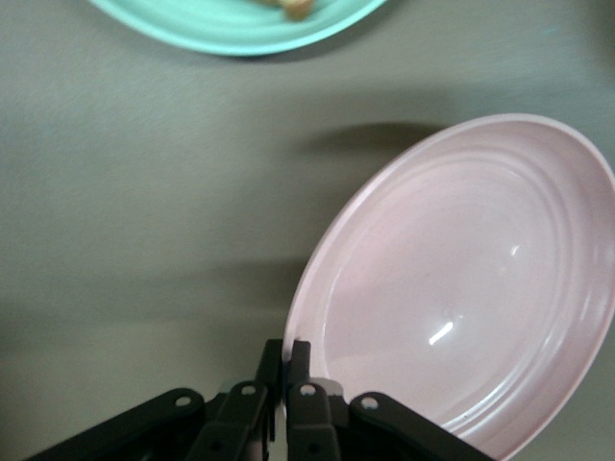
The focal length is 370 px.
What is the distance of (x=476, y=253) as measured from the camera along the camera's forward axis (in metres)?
0.191

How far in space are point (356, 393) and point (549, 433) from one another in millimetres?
189

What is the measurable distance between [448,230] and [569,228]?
66 millimetres

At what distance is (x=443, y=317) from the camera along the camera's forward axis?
0.653 feet

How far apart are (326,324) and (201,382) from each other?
4.68 inches

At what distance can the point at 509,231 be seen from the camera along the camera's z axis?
0.191 m

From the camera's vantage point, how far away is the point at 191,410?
0.107 meters

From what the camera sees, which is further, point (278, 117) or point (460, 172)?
point (278, 117)

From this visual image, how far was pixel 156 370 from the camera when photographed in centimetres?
24.1

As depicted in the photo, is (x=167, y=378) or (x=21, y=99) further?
(x=167, y=378)

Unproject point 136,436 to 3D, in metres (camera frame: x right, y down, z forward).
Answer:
(-0.045, 0.052, 0.095)

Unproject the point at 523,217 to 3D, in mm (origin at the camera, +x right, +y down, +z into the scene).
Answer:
(108, -9, 188)

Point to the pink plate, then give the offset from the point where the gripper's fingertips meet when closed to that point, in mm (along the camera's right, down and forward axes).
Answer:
(471, 288), offset (96, -34, 33)

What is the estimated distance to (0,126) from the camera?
0.621 feet

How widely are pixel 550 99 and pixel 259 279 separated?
0.619 feet

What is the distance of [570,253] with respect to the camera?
19.7cm

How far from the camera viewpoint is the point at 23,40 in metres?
0.177

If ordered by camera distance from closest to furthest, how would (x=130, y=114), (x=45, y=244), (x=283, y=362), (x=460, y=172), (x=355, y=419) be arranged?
1. (x=355, y=419)
2. (x=283, y=362)
3. (x=460, y=172)
4. (x=130, y=114)
5. (x=45, y=244)
